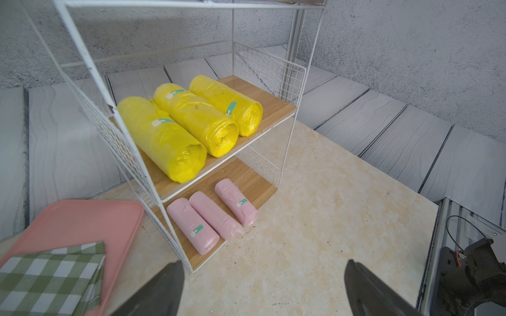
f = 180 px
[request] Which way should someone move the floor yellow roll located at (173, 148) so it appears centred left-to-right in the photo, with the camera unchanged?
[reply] right
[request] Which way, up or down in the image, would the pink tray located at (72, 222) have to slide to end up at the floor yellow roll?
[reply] up
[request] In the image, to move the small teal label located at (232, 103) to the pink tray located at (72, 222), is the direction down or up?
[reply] down
